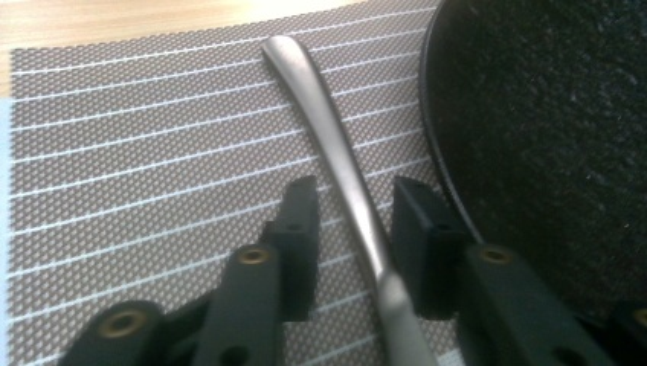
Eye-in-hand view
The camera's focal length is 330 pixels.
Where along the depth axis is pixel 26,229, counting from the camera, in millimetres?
101
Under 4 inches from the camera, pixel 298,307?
Yep.
